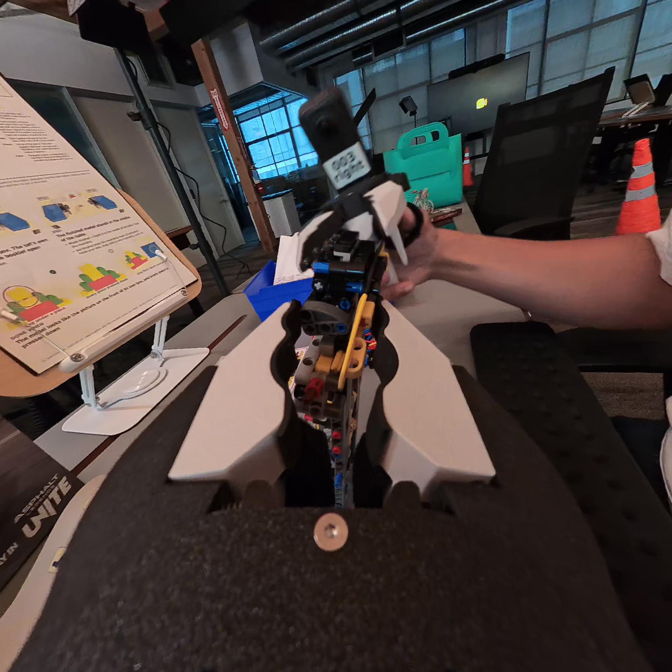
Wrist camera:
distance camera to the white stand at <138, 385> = 51.9 centimeters
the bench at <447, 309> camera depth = 51.1 centimeters
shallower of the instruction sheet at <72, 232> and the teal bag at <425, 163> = the instruction sheet
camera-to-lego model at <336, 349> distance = 13.5 centimeters
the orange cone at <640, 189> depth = 150.6 centimeters
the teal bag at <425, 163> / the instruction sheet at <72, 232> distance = 123.3 centimeters
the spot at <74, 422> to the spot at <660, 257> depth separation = 21.7 centimeters
